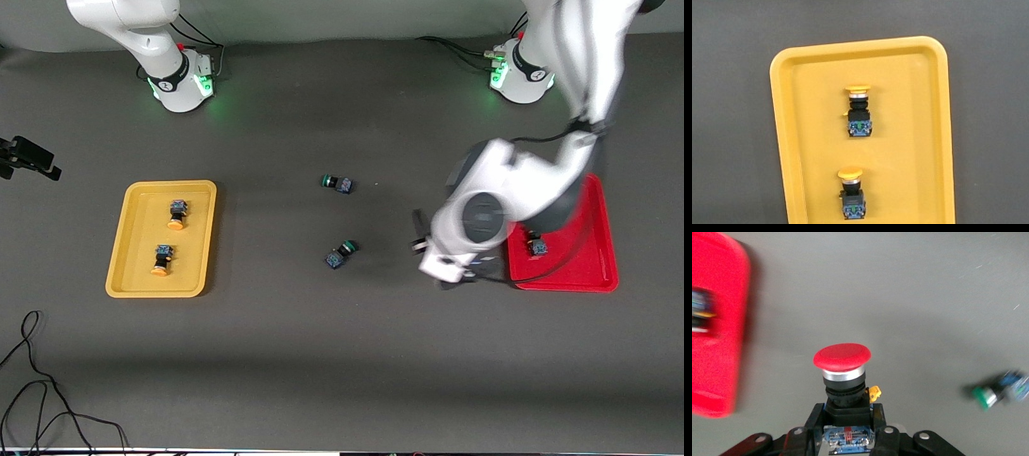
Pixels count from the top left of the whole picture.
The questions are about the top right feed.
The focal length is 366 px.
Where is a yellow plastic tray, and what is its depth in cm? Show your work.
Location: (793, 194)
Endpoints: (779, 153), (952, 141)
Size in the image = √((952 − 779)² + (153 − 141)²) = 173 px
True size ≈ 26.8 cm
Depth = focal length × true size ÷ size in the image = 366 × 26.8 ÷ 173 = 56.7 cm
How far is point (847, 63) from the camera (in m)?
0.567
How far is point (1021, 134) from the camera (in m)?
0.569
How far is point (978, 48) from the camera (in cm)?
55.2
